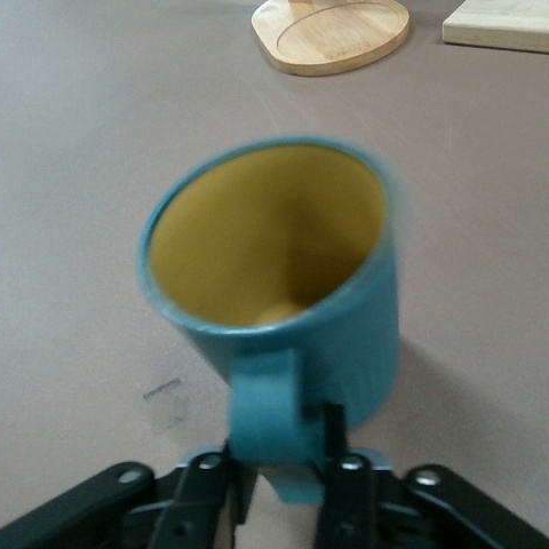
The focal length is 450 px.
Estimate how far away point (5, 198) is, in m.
0.381
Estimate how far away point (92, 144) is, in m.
0.411
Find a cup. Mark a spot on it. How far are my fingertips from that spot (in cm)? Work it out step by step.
Where the fingertips would meet: pixel (291, 447), depth: about 16.4 cm
Cup: pixel (265, 256), depth: about 18.4 cm
Forward = object depth - fingertip depth = 18.4 - 16.4 = 2.0 cm
Right of the fingertips: about -1.2 cm
Down from the fingertips: about -7.2 cm
Straight-line distance = sqrt(forward^2 + right^2 + down^2) = sqrt(2.0^2 + (-1.2)^2 + (-7.2)^2) = 7.6 cm
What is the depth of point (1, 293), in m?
0.300
